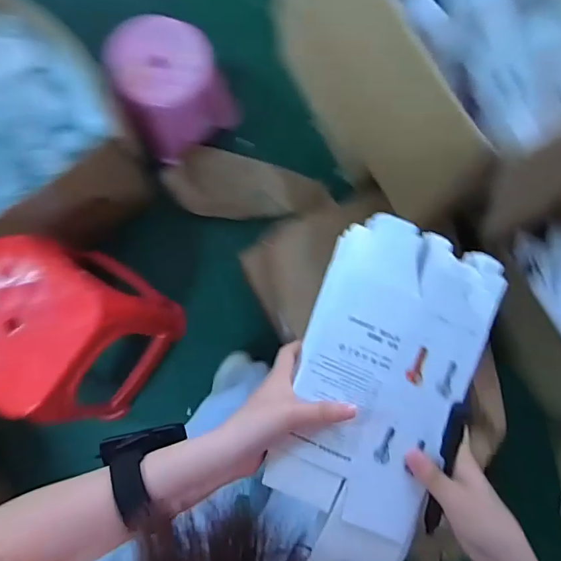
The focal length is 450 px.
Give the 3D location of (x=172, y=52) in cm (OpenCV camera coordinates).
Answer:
(-25.7, -54.3, 110.0)

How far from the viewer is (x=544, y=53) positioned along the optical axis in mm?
738

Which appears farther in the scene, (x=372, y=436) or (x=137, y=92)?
(x=137, y=92)

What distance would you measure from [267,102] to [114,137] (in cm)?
41.0

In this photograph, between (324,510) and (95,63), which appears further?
(95,63)

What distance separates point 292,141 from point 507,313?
28.30 inches

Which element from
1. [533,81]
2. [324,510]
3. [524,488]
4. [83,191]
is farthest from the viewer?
[524,488]

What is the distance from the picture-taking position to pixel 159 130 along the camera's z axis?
3.810 feet

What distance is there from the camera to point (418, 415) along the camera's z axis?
1.250ft

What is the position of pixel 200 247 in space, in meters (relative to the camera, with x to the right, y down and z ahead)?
(-0.220, -0.091, 1.257)

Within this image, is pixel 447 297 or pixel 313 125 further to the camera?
pixel 313 125

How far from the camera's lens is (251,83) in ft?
4.00

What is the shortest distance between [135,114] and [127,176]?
0.15 meters

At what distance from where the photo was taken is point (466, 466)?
36.5cm

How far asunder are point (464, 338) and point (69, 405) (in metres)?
0.80

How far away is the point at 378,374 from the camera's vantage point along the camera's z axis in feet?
1.24

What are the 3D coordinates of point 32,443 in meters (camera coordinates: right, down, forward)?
(-0.608, 0.400, 1.101)

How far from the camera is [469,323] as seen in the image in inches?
15.36

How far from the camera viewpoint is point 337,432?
1.212 feet

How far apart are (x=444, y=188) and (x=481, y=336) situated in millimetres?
347

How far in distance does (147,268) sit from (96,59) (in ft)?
1.70

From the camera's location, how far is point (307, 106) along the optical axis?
1148 millimetres

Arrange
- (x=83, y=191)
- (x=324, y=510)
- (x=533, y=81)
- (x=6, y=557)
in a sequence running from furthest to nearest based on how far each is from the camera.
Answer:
(x=83, y=191) > (x=533, y=81) > (x=324, y=510) > (x=6, y=557)
